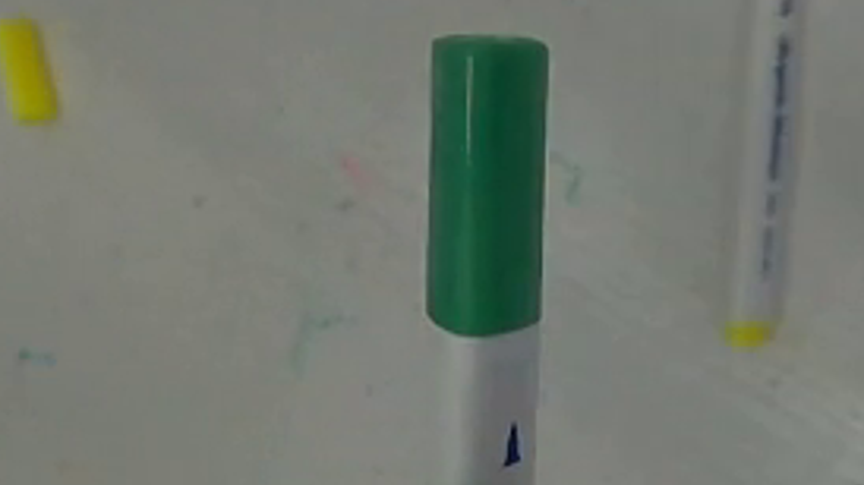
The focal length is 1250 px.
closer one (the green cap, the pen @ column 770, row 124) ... The green cap.
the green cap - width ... 1 cm.
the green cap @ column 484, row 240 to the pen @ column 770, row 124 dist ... 18 cm.
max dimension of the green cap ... 3 cm.
